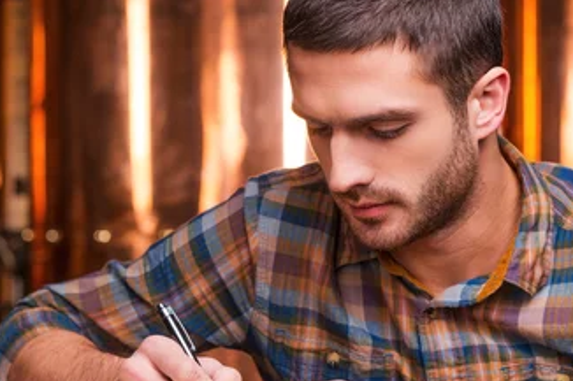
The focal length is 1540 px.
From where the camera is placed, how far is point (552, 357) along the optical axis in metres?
1.88

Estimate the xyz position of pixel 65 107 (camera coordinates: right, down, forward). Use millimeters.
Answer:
(-686, -256, 4818)

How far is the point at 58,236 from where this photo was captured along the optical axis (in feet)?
16.0

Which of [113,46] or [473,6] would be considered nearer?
[473,6]

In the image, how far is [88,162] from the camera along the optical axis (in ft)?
15.6

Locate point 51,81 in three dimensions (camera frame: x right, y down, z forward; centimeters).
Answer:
(-74, -34, 487)

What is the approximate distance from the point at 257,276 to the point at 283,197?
0.12 m

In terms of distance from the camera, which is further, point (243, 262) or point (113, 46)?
point (113, 46)

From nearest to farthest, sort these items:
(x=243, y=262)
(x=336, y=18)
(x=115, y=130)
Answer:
(x=336, y=18)
(x=243, y=262)
(x=115, y=130)

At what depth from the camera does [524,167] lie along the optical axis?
1.97 m

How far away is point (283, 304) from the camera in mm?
2049

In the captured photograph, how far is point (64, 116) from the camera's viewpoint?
15.8 ft

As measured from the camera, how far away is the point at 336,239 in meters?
2.04

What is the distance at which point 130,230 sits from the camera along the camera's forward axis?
469 cm

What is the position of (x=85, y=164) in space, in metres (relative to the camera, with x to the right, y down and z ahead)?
(-0.62, -0.08, 4.78)

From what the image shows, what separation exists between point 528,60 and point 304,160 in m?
1.47

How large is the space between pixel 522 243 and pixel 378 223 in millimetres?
208

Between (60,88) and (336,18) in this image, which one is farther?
(60,88)

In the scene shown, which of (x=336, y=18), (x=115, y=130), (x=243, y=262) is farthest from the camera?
(x=115, y=130)

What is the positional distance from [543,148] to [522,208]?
3.85m

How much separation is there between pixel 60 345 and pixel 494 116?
627 mm

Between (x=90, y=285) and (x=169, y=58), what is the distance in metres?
2.55

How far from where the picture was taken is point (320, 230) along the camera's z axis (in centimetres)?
205
